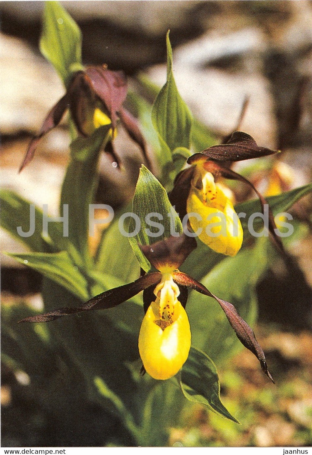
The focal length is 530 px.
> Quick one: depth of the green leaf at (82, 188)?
23.4 centimetres.
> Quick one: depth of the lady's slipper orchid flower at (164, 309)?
18.7 centimetres.
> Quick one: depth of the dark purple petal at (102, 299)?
18.5 centimetres.
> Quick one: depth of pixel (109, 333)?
22.4 centimetres.
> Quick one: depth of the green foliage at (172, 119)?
21.1 centimetres.
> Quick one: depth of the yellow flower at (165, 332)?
18.2 centimetres.
